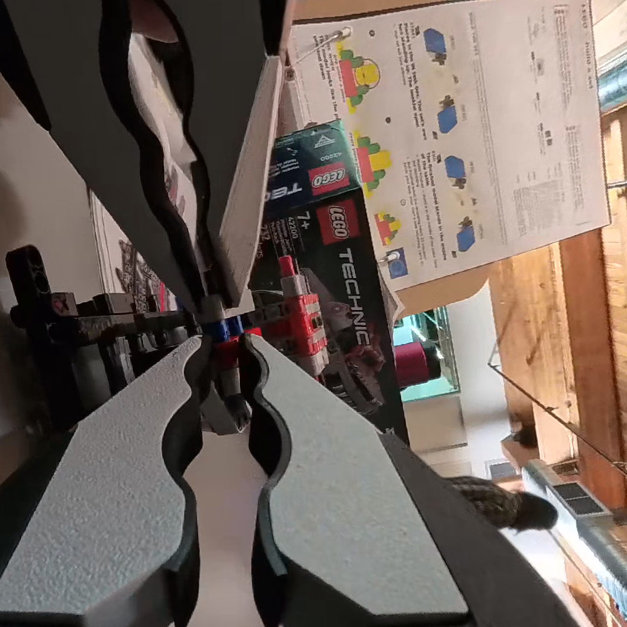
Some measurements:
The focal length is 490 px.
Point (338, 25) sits 56.0 cm from the camera.
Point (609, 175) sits 479.0 cm from the camera.
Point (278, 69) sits 13.2 cm from the camera.
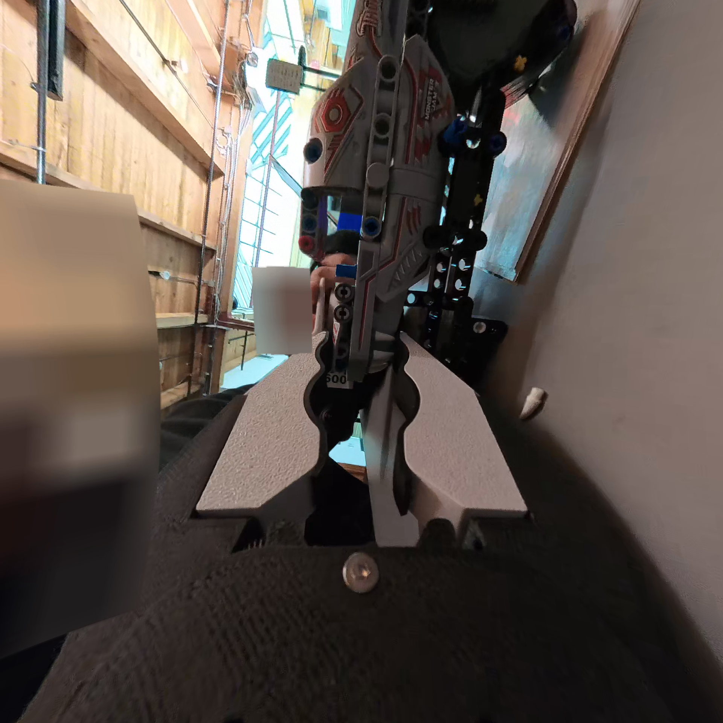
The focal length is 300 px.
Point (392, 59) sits 9.6 cm from the camera.
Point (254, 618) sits 4.5 cm from the camera.
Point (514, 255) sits 12.9 cm from the camera.
